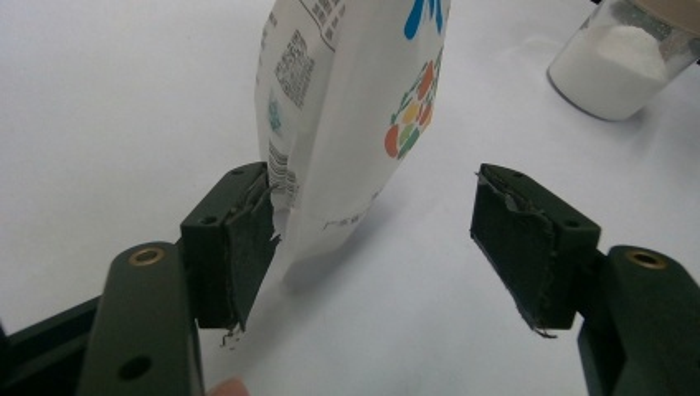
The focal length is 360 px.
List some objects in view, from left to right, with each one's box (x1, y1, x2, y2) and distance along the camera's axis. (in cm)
- white plastic bag: [256, 0, 449, 261], 8.8 cm
- glass jar: [548, 0, 700, 120], 25.4 cm

